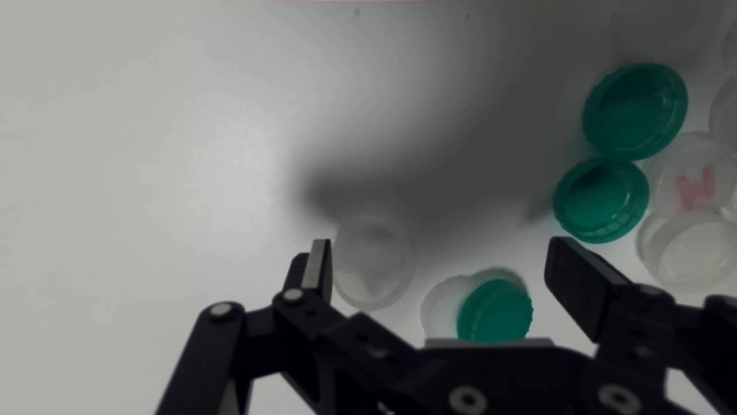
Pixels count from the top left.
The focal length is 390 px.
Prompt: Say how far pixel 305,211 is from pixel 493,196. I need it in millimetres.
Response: around 89 mm

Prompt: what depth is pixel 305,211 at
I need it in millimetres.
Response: around 185 mm

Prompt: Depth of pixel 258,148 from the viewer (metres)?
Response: around 0.175 m

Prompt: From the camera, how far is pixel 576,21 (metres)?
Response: around 0.164 m

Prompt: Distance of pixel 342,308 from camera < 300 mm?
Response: yep

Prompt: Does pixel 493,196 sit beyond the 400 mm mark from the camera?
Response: nope

